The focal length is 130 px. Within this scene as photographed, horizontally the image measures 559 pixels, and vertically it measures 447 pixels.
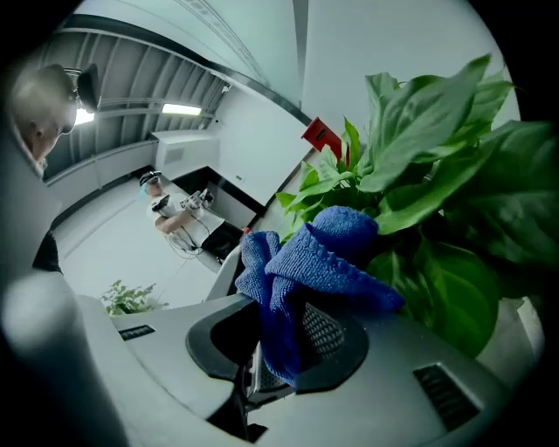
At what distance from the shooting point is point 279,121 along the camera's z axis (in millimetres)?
3065

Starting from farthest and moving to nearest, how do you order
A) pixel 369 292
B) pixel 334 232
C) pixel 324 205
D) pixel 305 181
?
1. pixel 305 181
2. pixel 324 205
3. pixel 334 232
4. pixel 369 292

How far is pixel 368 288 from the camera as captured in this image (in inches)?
2.66

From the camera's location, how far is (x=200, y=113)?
2.66m

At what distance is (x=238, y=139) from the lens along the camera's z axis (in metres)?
3.54

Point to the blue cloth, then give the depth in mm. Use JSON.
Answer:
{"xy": [323, 254], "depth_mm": 77}

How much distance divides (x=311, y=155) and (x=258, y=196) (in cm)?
218.4

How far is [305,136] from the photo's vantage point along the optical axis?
87.9 centimetres

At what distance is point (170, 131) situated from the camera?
2331 millimetres

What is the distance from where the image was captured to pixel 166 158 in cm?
230.7

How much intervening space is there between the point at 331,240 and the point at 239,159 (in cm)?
453.3

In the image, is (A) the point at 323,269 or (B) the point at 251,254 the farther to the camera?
(B) the point at 251,254

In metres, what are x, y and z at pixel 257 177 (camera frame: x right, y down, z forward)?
(-0.738, -1.518, 4.123)

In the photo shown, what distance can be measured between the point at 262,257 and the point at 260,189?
444.7cm

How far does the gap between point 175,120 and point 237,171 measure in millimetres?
2363

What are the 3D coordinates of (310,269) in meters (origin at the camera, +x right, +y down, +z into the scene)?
(0.018, 0.027, 0.077)

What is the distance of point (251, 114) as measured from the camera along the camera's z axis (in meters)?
3.08

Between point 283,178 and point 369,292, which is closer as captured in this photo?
point 369,292
